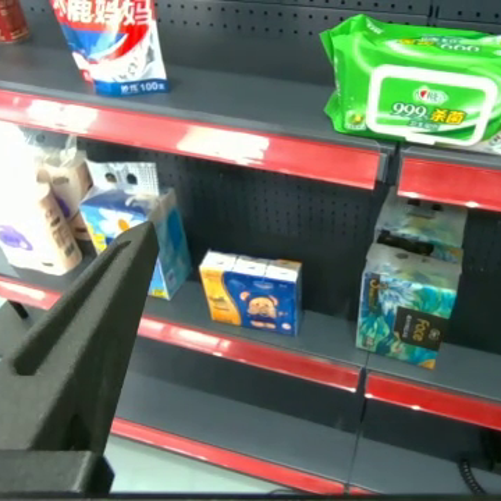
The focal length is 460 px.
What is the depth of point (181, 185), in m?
0.954
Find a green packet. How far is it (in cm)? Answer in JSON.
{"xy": [439, 85], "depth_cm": 42.1}
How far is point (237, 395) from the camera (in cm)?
105.6
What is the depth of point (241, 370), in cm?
110.6
